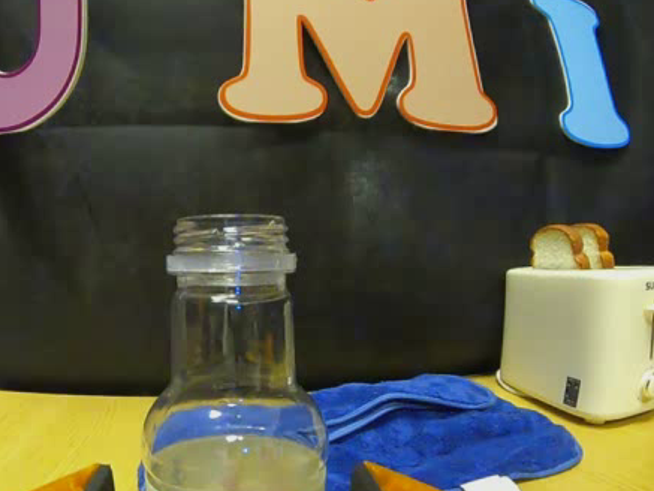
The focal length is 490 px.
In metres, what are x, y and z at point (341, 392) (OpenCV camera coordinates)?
(0.015, 0.128, 0.355)

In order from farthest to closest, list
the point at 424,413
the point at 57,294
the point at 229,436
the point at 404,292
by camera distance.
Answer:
the point at 404,292, the point at 57,294, the point at 424,413, the point at 229,436

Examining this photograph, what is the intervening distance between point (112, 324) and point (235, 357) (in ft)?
1.221

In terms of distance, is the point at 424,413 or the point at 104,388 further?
the point at 104,388

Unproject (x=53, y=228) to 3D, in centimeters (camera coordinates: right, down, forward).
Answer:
(-27.3, -2.3, 42.5)

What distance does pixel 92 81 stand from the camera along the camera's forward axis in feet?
1.421

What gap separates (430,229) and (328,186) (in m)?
0.126

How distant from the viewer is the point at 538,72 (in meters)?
0.561

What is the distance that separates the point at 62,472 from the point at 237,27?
1.665 ft

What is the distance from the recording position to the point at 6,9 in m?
0.407

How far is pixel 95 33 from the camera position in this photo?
0.433 m

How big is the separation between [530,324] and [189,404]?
45.2cm

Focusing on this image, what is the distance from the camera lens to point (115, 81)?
0.439 metres

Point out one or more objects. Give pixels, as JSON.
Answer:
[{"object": "water bottle", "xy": [237, 464]}]

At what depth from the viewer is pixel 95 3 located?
0.432 meters

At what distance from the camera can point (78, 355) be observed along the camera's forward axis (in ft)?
1.420

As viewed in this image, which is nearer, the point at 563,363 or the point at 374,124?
the point at 563,363

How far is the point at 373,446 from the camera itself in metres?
0.314
